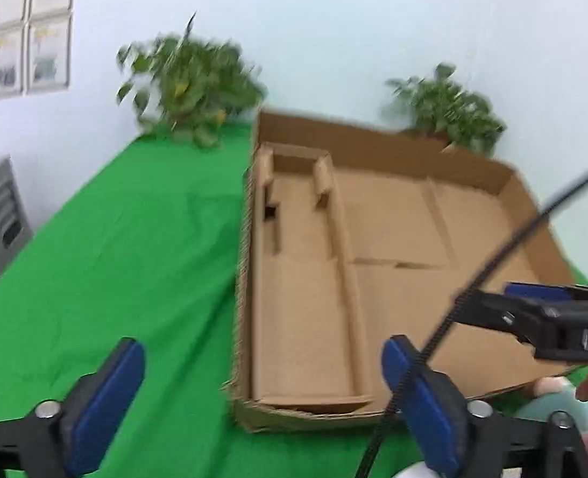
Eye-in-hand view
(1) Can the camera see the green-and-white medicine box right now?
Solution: No.
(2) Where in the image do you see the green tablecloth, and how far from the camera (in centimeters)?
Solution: (132, 282), 38 centimetres
